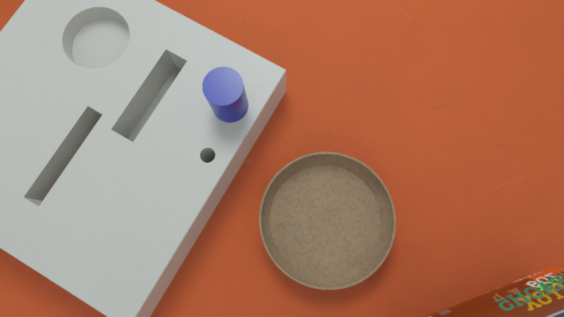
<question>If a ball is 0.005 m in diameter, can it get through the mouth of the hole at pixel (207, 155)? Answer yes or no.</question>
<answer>yes</answer>
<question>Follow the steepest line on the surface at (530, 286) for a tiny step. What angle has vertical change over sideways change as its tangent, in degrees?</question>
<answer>73</answer>
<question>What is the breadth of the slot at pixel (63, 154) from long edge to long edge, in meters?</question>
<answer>0.012</answer>
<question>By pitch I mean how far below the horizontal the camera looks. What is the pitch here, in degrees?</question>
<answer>78</answer>
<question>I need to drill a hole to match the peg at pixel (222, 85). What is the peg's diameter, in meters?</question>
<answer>0.023</answer>
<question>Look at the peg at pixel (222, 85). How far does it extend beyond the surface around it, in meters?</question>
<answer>0.032</answer>
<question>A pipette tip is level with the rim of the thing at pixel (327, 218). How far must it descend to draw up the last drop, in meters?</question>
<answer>0.014</answer>
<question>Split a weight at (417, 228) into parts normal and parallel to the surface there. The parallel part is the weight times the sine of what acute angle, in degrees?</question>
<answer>0</answer>
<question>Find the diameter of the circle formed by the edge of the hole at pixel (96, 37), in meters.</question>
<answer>0.045</answer>
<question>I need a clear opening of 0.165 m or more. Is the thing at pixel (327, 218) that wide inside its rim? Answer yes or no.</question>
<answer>no</answer>
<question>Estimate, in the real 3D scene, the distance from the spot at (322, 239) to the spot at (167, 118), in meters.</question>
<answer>0.128</answer>
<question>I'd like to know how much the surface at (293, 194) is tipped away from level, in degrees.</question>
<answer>0</answer>
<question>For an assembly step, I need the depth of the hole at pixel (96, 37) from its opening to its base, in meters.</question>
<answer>0.013</answer>
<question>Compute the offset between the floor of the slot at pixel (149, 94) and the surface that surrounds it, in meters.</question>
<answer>0.026</answer>
